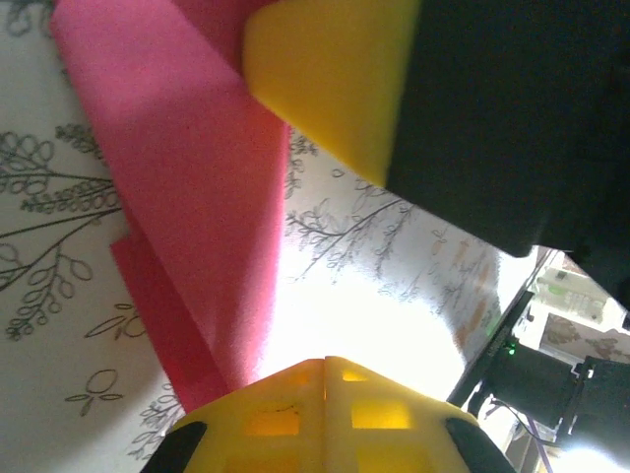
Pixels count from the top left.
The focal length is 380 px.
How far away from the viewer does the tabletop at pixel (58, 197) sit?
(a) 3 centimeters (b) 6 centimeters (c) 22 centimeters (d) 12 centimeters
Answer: b
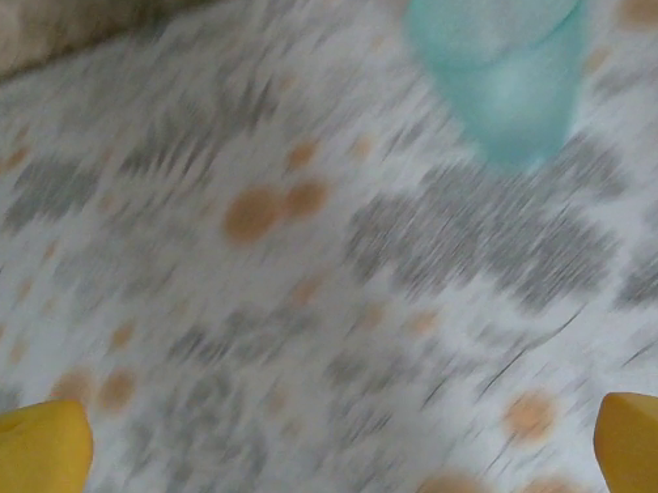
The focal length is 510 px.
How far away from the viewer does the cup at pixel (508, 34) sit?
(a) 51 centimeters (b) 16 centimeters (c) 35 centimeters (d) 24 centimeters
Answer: d
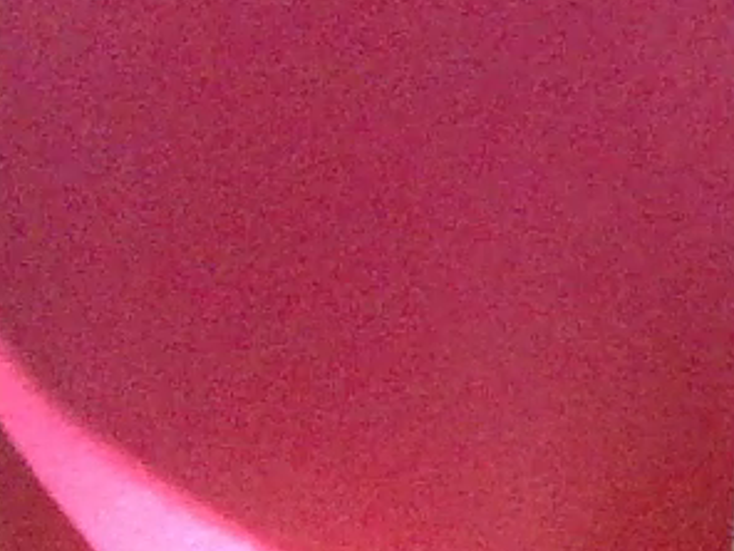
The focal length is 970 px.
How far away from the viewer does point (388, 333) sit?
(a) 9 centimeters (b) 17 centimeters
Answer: a
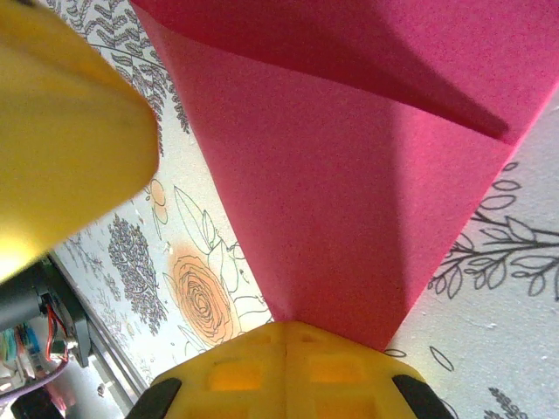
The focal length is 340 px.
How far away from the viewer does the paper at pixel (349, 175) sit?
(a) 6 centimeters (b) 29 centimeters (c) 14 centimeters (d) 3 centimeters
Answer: a
